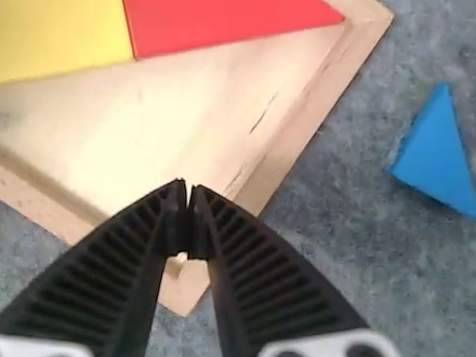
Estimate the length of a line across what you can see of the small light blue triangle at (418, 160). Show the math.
Physical size: about 2.5 cm
Edges: (392, 167), (465, 148)
Size in pixels = sqrt((465 - 392)^2 + (167 - 148)^2) = 75 px
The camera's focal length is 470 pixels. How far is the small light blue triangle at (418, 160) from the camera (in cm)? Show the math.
Distance = focal length * physical size / size in pixels = 470 * 2.5 / 75 = 15.7 cm
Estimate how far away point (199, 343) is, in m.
0.164
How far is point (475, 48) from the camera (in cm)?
16.3
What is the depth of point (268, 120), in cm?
16.0
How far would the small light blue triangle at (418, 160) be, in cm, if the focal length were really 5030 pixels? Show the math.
Distance = focal length * physical size / size in pixels = 5030 * 2.5 / 75 = 167.7 cm
